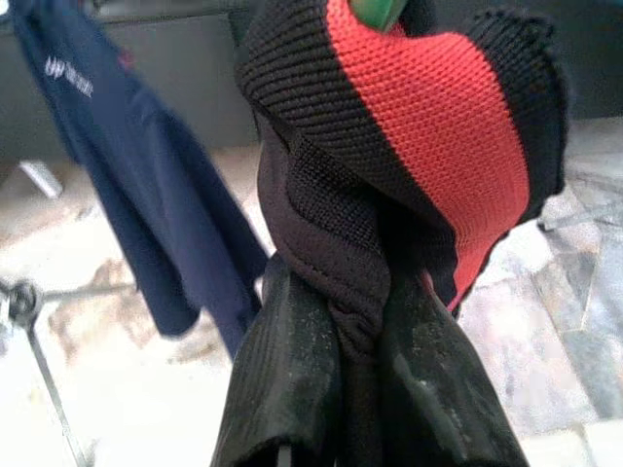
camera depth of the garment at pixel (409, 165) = 2 inches.
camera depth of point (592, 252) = 36 inches.
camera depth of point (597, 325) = 32 inches.
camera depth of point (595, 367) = 30 inches.
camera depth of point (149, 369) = 34 inches.
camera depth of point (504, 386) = 30 inches.
